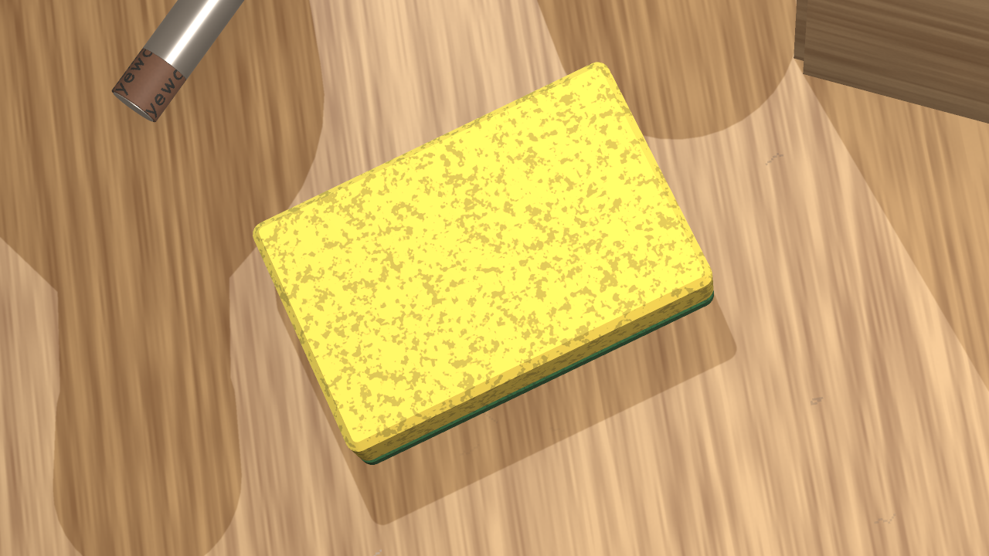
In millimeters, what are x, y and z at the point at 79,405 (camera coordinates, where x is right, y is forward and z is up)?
(-109, 585, -33)

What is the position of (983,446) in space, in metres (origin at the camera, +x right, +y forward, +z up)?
(0.122, 0.556, -0.042)

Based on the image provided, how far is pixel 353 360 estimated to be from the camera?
554 millimetres

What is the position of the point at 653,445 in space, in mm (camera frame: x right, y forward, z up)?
(40, 565, -43)

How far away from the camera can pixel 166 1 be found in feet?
1.997

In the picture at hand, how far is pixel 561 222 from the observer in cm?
55.6

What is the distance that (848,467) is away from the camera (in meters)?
0.558

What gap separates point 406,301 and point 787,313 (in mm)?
98

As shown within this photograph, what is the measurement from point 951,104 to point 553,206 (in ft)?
0.348

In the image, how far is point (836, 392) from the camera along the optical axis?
563 mm

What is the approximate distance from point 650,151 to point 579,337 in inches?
2.00

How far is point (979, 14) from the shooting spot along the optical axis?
0.505 m

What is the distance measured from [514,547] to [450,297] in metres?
0.066

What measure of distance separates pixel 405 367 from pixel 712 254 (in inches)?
3.39

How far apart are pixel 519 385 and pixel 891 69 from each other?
122 millimetres

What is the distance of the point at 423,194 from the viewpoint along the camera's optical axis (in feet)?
1.843

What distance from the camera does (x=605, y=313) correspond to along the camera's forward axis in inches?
21.62

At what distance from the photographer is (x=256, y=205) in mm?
592
